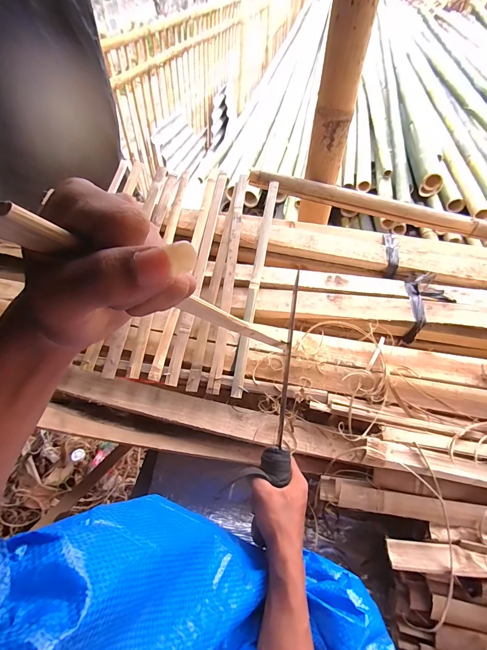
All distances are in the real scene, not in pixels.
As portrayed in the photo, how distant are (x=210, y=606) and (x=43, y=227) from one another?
35.4 centimetres

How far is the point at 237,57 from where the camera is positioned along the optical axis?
2.255m

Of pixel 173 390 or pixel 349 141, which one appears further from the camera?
pixel 349 141

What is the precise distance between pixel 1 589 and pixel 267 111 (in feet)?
8.724

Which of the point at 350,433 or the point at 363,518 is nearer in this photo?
the point at 350,433

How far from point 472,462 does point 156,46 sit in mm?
1899

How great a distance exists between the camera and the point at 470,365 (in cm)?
54.4

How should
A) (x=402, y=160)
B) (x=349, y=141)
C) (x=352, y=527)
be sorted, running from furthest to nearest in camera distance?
(x=349, y=141)
(x=402, y=160)
(x=352, y=527)

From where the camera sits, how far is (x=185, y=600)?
288 millimetres

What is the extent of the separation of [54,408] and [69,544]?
0.407 metres

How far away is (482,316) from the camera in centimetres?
58.4

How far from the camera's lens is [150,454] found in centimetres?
62.2

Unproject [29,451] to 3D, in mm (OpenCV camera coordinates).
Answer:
(-684, 403, 1036)

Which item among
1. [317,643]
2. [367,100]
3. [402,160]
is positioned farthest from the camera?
[367,100]

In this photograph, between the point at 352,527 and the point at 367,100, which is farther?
the point at 367,100

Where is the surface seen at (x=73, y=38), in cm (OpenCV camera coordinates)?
(-38.8, -65.2, 73.9)

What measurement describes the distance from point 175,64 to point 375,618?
7.084 ft

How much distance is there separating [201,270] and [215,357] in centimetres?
18.2

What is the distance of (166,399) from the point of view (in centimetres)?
56.6

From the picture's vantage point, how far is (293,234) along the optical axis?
2.264ft

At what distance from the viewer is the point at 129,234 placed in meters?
0.127

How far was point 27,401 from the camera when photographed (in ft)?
0.640

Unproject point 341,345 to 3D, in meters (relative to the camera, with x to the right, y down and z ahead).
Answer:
(0.174, 0.037, 0.576)
